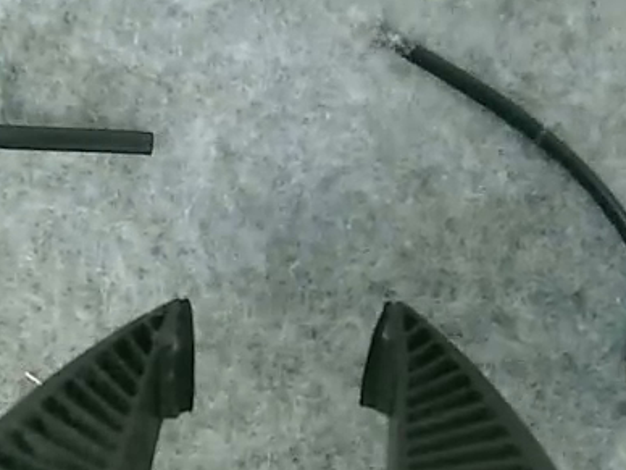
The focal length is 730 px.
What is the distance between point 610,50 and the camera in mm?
191

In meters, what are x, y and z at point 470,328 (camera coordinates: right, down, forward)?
(0.037, 0.022, 0.182)

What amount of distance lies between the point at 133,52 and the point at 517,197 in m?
0.099

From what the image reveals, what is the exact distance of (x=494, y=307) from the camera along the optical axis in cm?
18.3

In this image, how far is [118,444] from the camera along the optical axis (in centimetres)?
9.3

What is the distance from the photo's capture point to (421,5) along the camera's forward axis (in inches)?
7.11

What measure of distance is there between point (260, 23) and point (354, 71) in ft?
0.083

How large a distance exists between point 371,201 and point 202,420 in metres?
0.065

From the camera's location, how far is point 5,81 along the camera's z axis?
0.524ft

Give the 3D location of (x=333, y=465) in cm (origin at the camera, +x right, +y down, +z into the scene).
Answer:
(0.4, 5.3, 17.4)

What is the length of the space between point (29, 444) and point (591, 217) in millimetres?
146

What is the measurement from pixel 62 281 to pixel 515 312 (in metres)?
0.108

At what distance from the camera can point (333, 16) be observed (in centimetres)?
17.6

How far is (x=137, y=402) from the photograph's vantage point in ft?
0.332

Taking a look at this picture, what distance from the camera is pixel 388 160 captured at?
0.178 metres

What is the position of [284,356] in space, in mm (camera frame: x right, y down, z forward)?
(-7, 28, 172)

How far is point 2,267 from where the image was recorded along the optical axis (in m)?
0.159

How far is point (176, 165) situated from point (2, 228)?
1.65 inches
